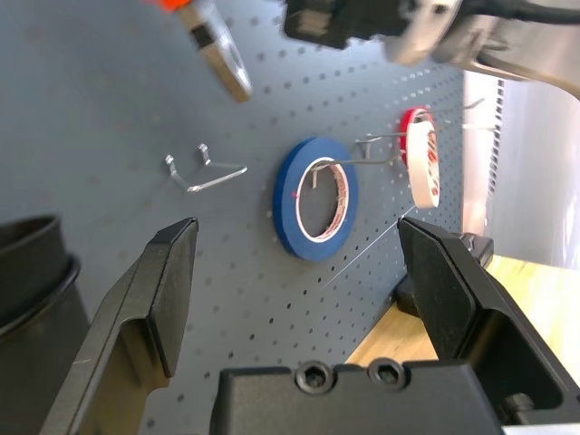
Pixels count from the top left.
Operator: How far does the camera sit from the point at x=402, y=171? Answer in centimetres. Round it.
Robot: 43 cm
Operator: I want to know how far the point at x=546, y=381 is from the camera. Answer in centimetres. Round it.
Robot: 7 cm
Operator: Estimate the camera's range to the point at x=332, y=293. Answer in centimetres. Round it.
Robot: 37 cm
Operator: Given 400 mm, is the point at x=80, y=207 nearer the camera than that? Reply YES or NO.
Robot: YES
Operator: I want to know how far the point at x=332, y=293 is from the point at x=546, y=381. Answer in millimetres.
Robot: 305 mm
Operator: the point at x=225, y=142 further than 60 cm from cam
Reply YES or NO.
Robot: NO
